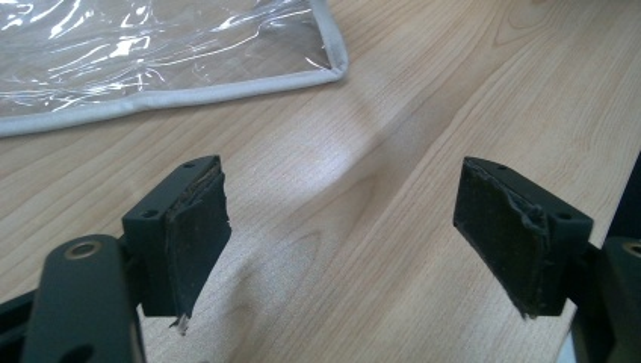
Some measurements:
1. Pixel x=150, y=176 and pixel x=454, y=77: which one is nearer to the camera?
pixel x=150, y=176
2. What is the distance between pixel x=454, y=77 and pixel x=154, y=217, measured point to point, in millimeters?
185 mm
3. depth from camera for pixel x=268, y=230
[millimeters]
138 mm
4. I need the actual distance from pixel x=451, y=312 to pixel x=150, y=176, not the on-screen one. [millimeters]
139 mm
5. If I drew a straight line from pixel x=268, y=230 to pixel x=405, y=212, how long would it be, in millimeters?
62 mm
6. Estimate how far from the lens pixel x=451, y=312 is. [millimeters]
128 mm
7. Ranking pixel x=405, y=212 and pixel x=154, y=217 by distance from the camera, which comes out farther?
pixel x=405, y=212
